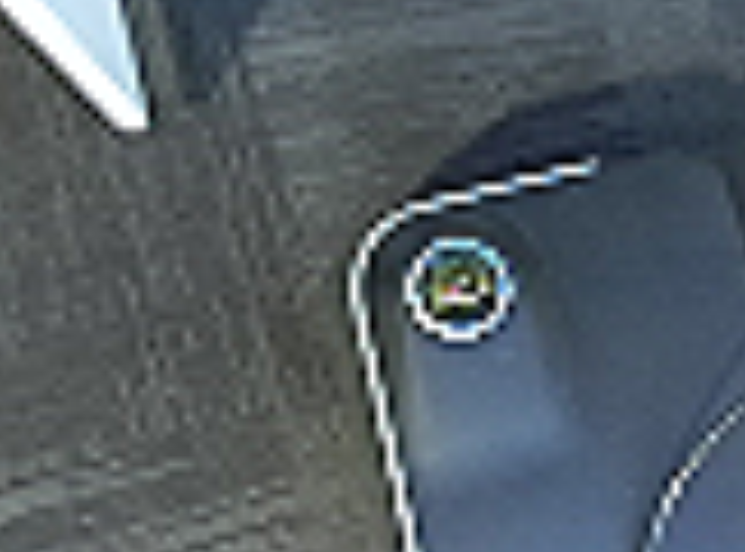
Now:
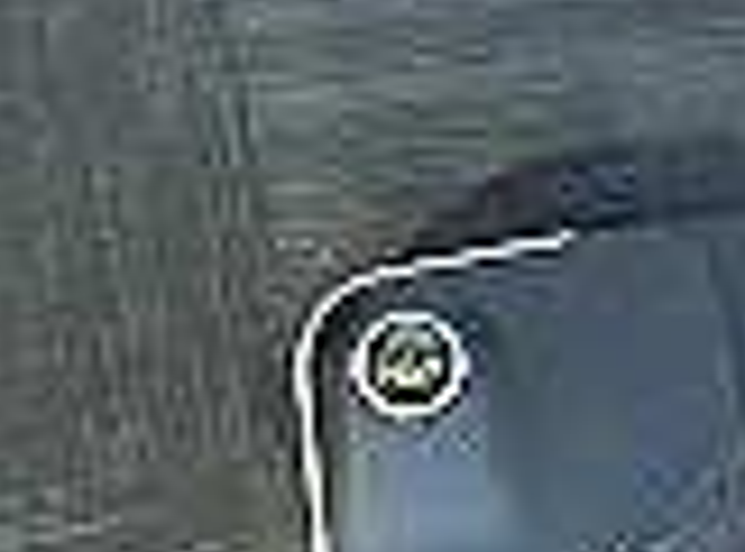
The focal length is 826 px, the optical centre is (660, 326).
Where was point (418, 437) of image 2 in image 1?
[474, 355]
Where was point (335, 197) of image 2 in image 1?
[342, 147]
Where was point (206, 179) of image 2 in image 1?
[213, 134]
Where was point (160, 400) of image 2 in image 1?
[189, 353]
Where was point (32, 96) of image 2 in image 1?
[31, 59]
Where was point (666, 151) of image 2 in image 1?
[658, 90]
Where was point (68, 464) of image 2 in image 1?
[105, 419]
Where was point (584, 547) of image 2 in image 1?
[633, 449]
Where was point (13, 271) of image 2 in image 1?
[31, 233]
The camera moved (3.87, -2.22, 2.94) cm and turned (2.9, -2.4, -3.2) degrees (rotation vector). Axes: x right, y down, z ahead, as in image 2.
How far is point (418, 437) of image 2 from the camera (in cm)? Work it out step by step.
Match in image 1: (474, 355)
Lens distortion: small
Without the rotation = (474, 355) rotated by (-2.9, 2.4, 3.2) degrees = (507, 387)
Parallax in x = 507 - 418 = 89 px
Pixels from centre = 507 - 660 = -153 px
Depth = (focal length * move right - pixels from centre * move ahead) / parallax = (826 * 3.87 - (-153) * 2.94) / 89 = (3196.62 - (-449.82)) / 89 = 3646.44 / 89 = 41.0 cm
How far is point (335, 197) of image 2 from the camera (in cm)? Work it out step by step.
Match in image 1: (342, 147)
Lens distortion: small
Without the rotation = (342, 147) rotated by (-2.9, 2.4, 3.2) degrees = (393, 177)
Parallax in x = 393 - 335 = 58 px
Pixels from centre = 393 - 660 = -267 px
Depth = (focal length * move right - pixels from centre * move ahead) / parallax = (826 * 3.87 - (-267) * 2.94) / 58 = (3196.62 - (-784.98)) / 58 = 3981.6 / 58 = 68.6 cm
